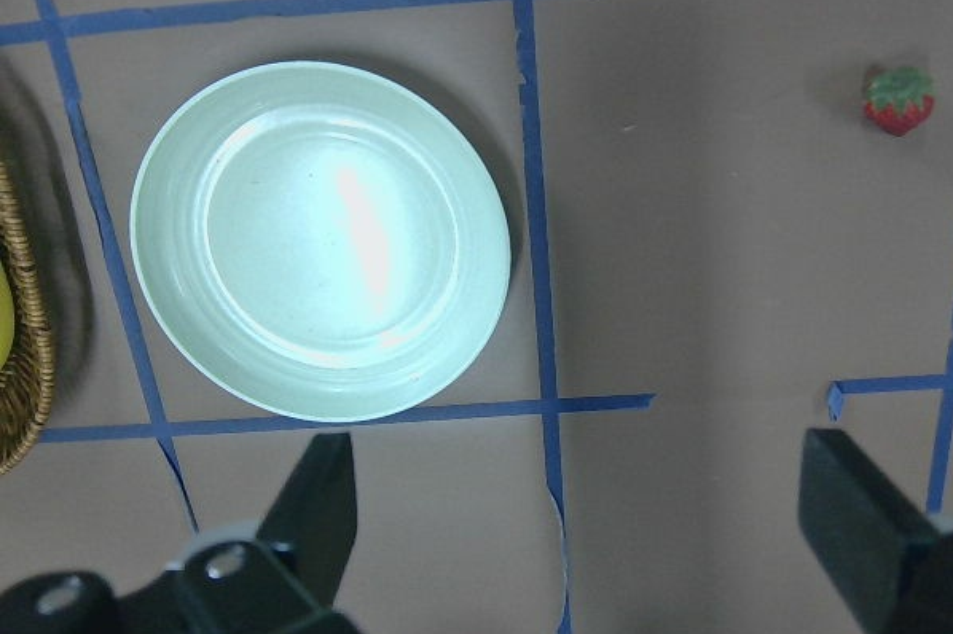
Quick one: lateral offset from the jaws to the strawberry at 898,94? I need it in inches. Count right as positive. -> 6.4
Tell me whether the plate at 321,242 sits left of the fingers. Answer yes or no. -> Yes.
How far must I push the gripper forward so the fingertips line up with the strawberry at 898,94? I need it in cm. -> 22.2
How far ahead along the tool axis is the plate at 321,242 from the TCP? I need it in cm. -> 24.9
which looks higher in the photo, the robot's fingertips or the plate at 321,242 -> The plate at 321,242.
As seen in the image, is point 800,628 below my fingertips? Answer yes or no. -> Yes.
